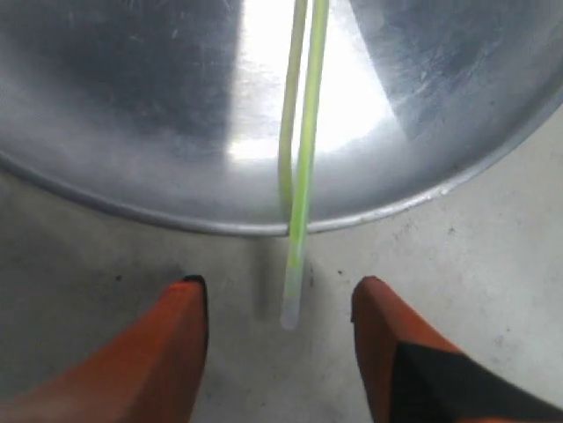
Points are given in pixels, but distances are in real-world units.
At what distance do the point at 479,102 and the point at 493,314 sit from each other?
0.254 ft

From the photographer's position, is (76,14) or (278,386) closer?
(76,14)

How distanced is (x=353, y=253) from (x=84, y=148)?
0.088 meters

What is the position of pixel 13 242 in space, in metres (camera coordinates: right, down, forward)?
(-0.074, 0.014, 0.122)

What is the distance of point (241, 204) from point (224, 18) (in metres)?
0.054

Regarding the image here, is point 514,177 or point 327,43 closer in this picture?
point 327,43

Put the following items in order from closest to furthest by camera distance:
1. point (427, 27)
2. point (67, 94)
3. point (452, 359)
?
point (452, 359), point (67, 94), point (427, 27)

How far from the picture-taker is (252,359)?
142mm

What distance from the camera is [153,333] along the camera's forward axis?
0.277 ft

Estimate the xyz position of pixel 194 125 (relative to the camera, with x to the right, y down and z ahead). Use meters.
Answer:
(-0.025, -0.019, 0.126)

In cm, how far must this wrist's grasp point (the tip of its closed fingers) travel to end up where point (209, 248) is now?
3.1

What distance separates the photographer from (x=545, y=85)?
0.477ft

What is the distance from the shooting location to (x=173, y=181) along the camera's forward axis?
11.9 centimetres

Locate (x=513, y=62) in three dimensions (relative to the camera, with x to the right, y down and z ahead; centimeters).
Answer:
(7.8, -4.3, 14.7)

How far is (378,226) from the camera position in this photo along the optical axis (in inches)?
5.82

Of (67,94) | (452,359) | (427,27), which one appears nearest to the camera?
(452,359)

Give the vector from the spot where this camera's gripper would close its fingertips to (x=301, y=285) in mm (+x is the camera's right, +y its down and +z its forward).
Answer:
(5, -1, 23)

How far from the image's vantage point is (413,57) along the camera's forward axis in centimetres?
14.1

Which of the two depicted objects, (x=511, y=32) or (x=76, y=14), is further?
(x=511, y=32)

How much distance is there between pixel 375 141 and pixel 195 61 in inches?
2.38

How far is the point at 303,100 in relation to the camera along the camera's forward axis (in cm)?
13.4

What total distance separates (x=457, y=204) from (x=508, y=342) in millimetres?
57

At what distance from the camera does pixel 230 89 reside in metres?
0.129

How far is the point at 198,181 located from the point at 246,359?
0.062m

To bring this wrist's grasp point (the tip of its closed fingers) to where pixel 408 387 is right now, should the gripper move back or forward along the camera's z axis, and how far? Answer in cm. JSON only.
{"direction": "back", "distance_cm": 4.1}

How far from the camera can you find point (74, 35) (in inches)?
4.66

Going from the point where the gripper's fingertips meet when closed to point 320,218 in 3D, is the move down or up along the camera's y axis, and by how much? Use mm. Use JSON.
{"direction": "up", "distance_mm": 24}
